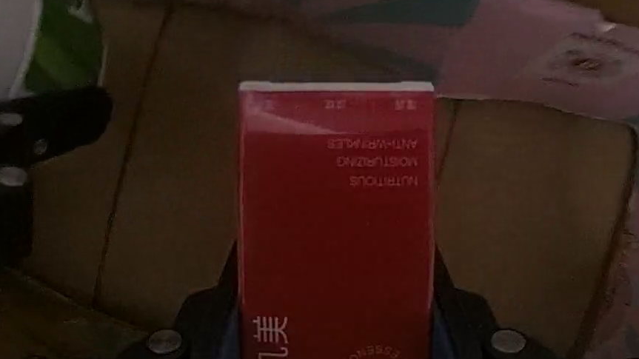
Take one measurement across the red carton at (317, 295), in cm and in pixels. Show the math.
True size ≈ 4.1 cm
Endpoints: (240, 295), (431, 296)
Apparent size = √((431 − 240)² + (296 − 295)²) = 191 px
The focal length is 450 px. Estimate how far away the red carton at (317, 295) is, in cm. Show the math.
Distance from the camera = focal length × true size ÷ apparent size = 450 × 4.1 ÷ 191 = 9.7 cm
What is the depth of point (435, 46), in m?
0.14
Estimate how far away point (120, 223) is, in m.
0.18
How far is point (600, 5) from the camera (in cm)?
8.5
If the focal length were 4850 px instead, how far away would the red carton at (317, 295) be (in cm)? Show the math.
Distance from the camera = focal length × true size ÷ apparent size = 4850 × 4.1 ÷ 191 = 104.1 cm
